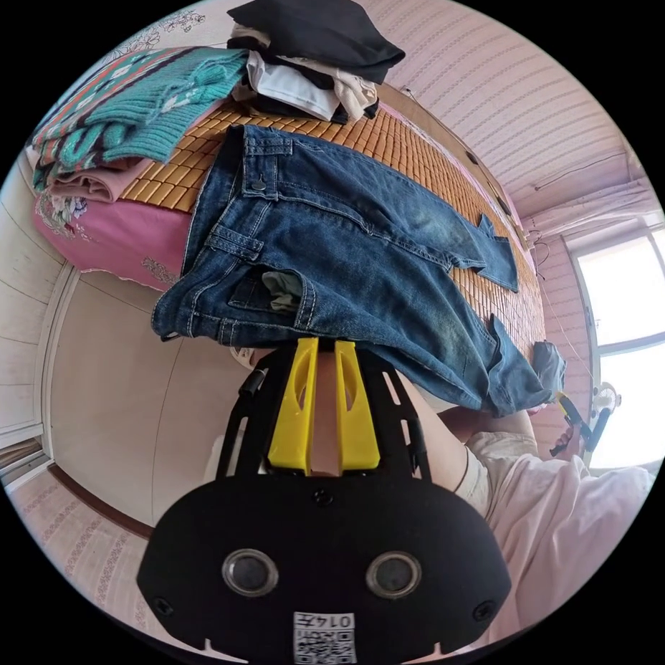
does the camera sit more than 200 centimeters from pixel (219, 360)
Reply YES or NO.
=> NO
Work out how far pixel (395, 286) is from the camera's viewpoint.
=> 32.9 centimeters
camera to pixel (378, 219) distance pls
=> 33.9 centimeters
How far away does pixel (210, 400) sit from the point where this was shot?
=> 74.1 centimeters
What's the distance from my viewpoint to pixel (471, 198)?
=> 72.4 centimeters
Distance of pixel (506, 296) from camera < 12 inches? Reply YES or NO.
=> NO
